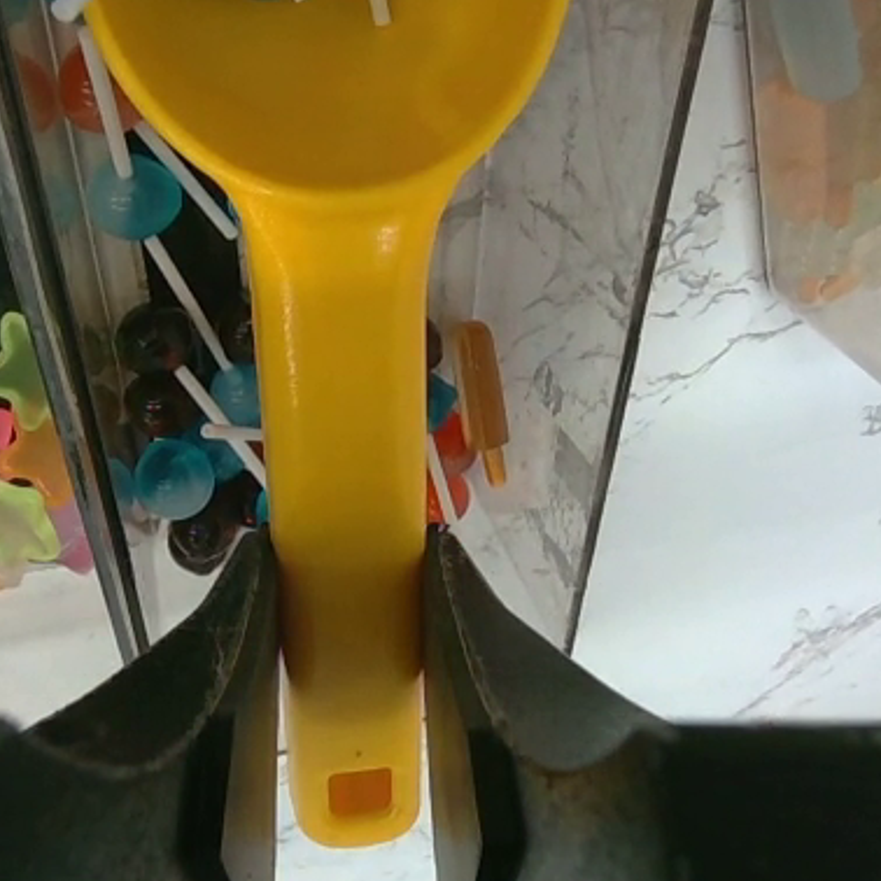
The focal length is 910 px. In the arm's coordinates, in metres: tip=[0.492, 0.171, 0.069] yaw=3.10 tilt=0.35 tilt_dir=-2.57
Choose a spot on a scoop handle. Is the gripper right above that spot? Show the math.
Scoop handle: pixel (339, 273)
Where the gripper would land: (357, 561)
Gap right in the image ~ -0.003 m
Gap up in the image ~ 0.057 m
Image right, in the arm's axes = (cos(yaw), sin(yaw)) = (cos(3.10), sin(3.10)) = (-0.999, 0.042)
Image up, in the arm's axes = (-sin(yaw), cos(yaw)) = (-0.042, -0.999)
Move = gap right * image right + gap up * image up = -0.003 * (-0.999, 0.042) + 0.057 * (-0.042, -0.999) = (0.001, -0.057) m
Goal = tip + move = (0.492, 0.171) + (0.001, -0.057) = (0.493, 0.114) m
Distance to move = sqrt(0.001**2 + (-0.057)**2) = 0.057 m
Lined up (within 0.02 m)? 0.057 >= 0.02, so no
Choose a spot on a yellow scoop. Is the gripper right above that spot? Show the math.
Yellow scoop: pixel (339, 127)
Where the gripper would land: (357, 561)
Gap right in the image ~ -0.001 m
Gap up in the image ~ 0.071 m
Image right, in the arm's axes = (cos(yaw), sin(yaw)) = (cos(3.10), sin(3.10)) = (-0.999, 0.042)
Image up, in the arm's axes = (-sin(yaw), cos(yaw)) = (-0.042, -0.999)
Move = gap right * image right + gap up * image up = -0.001 * (-0.999, 0.042) + 0.071 * (-0.042, -0.999) = (-0.002, -0.071) m
Goal = tip + move = (0.492, 0.171) + (-0.002, -0.071) = (0.490, 0.100) m
Distance to move = sqrt((-0.002)**2 + (-0.071)**2) = 0.071 m
Lined up (within 0.02 m)? 0.071 >= 0.02, so no
